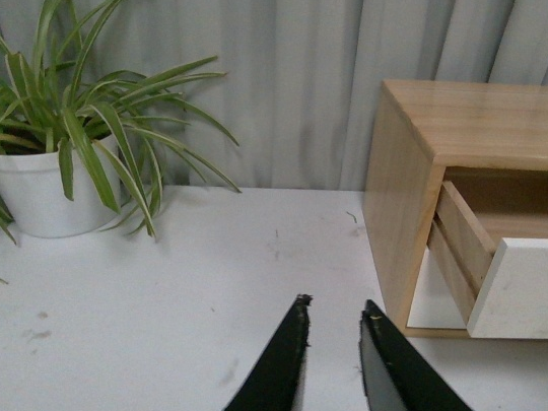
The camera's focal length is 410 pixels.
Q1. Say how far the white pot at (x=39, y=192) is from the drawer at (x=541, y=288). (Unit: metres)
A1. 0.554 metres.

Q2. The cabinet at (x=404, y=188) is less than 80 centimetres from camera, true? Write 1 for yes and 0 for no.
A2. 1

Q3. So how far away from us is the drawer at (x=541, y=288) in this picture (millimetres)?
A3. 246 millimetres.

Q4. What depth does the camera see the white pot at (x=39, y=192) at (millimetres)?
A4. 530 millimetres.

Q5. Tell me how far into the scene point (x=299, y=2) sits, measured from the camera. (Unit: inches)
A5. 21.6 inches.

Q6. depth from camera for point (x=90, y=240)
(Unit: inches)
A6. 22.9 inches.

